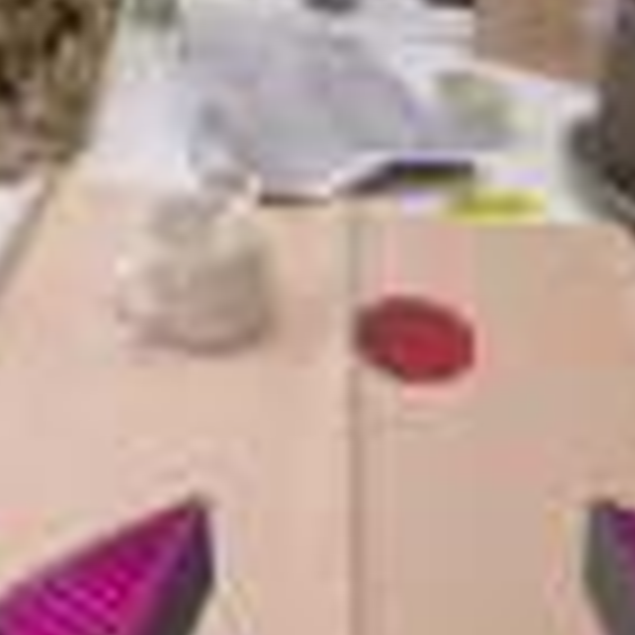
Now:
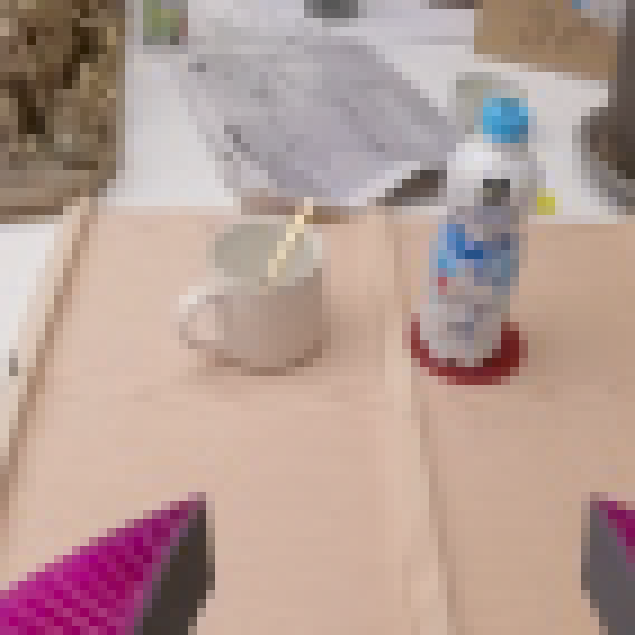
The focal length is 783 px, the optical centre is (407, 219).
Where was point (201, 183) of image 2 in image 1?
[167, 162]
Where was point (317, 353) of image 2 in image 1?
[255, 337]
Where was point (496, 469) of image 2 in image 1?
[427, 472]
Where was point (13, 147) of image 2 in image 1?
out of view
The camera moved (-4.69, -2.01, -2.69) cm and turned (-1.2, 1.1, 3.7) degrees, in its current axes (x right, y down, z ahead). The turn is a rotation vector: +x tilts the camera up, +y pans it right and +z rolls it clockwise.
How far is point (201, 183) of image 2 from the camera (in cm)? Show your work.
Same point in image 1: (167, 162)
Lens distortion: too large to triangulate
Depth ≈ 75.9 cm
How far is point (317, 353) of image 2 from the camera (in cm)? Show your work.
Same point in image 1: (255, 337)
Lens distortion: small
Corrected for the turn = (255, 337) rotated by (1.2, -1.1, -3.7) degrees = (247, 331)
Parallax in x = 247 − 317 = -70 px
Pixels from centre = 247 − 407 = -160 px
Depth = (focal length × move right − pixels from centre × move ahead) ÷ parallax = (783 × (-4.69) − (-160) × (-2.69)) ÷ (-70) = (-3672.27 − 430.4) ÷ (-70) = -4102.67 ÷ (-70) = 58.6 cm
